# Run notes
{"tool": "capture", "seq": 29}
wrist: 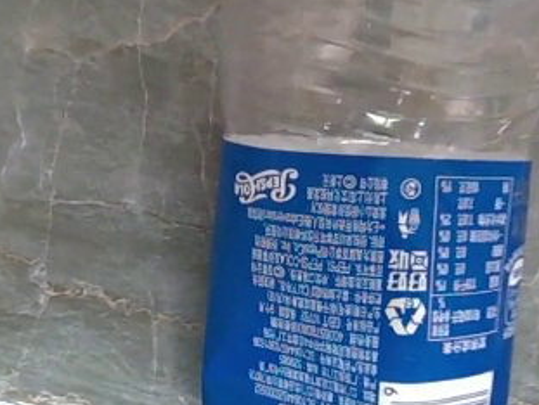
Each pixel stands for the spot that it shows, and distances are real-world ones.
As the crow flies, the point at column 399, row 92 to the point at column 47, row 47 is 8.8cm.
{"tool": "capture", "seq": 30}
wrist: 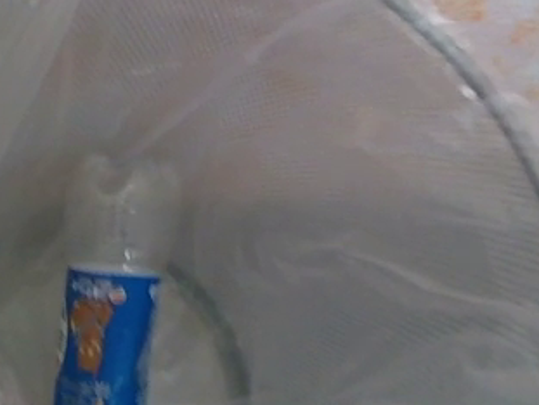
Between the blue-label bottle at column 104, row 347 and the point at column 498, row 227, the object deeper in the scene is the blue-label bottle at column 104, row 347.
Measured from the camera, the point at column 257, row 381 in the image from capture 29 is 13.8cm away.
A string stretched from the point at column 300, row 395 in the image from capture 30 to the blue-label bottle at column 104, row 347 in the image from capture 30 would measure 11.1cm.
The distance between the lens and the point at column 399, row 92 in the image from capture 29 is 17.5cm.
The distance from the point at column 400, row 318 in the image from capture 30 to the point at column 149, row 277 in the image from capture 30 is 13.0cm.
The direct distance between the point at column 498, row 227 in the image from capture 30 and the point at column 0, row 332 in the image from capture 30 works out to 29.1cm.
